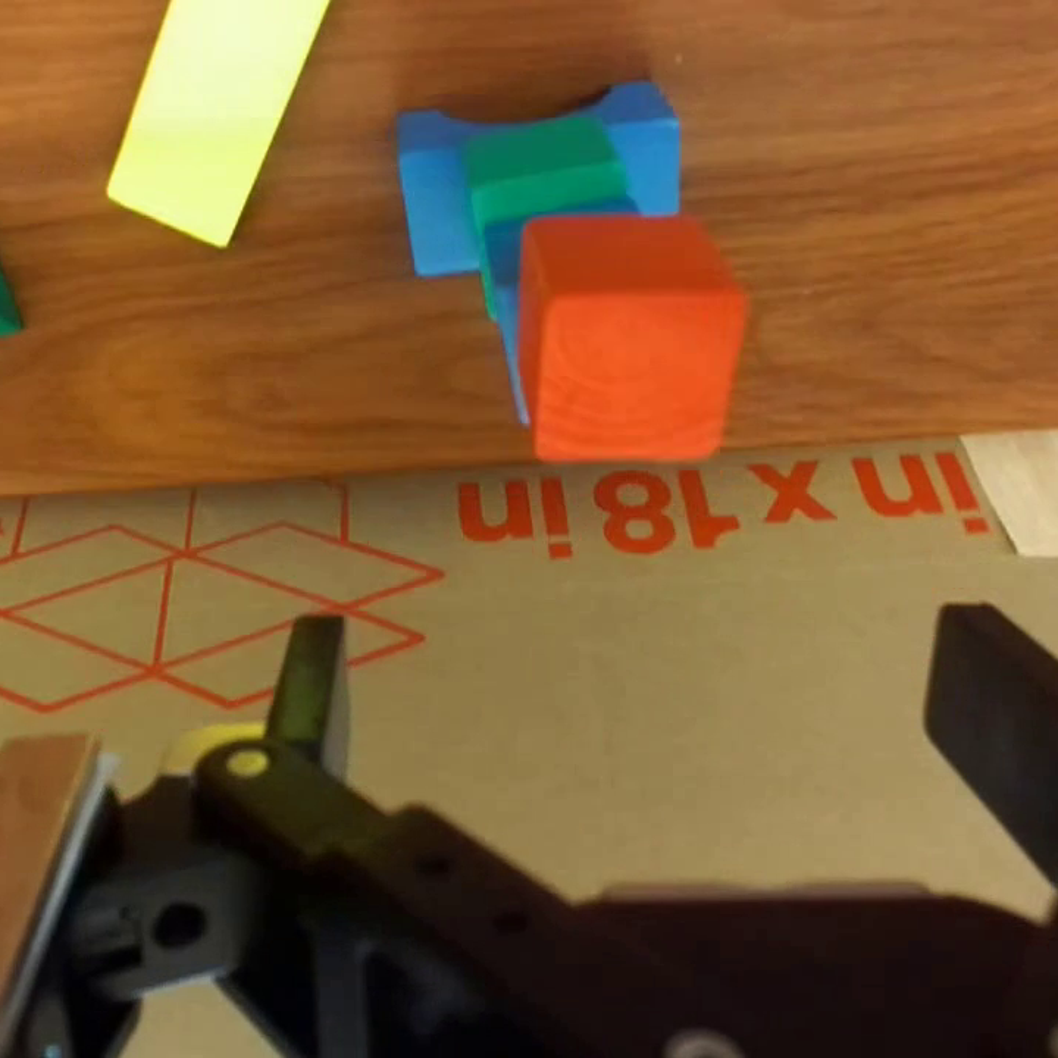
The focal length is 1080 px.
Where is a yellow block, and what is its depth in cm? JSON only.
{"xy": [213, 119], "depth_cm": 24.1}
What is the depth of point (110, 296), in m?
0.280
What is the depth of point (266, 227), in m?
0.270
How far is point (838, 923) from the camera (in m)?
0.091
